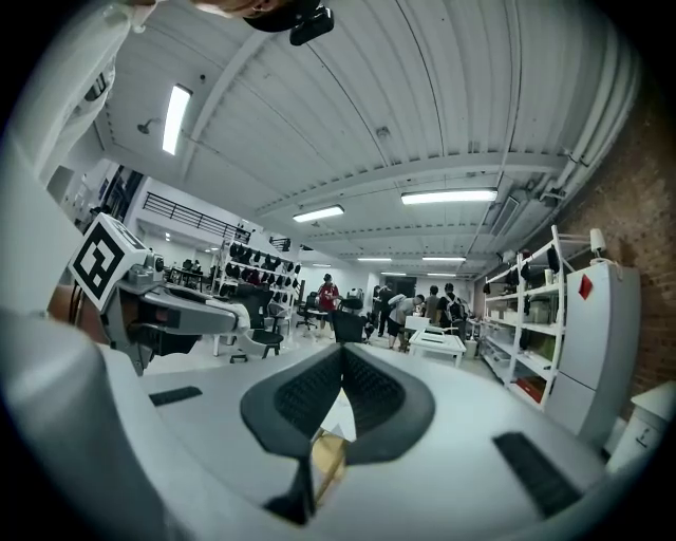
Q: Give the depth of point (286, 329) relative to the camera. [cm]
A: 385.8 centimeters
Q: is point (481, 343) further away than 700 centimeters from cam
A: no
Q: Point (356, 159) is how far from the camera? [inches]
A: 72.8 inches
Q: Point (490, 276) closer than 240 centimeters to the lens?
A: no
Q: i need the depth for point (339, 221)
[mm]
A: 3828 millimeters
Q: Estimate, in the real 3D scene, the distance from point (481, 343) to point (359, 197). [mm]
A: 4246 millimeters
